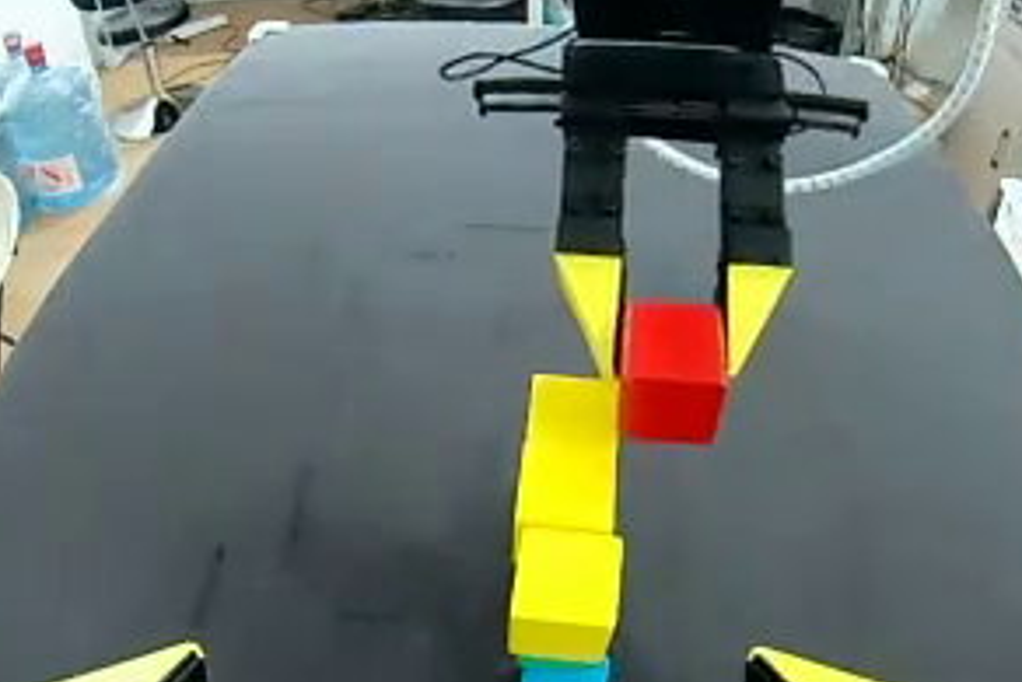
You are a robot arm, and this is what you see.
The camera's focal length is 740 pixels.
The depth of the red cube at <673, 341> is 21.0 centimeters.
The longest visible dimension of the red cube at <673, 341> is 4.2 centimeters.
A string stretched from the yellow cube at <565, 603> to the red cube at <673, 341> would measure 8.2 centimeters.
Measured from the camera, the yellow cube at <565, 603> is 20.4 centimeters away.
The yellow cube at <565, 603> measures 3.0 centimeters across.
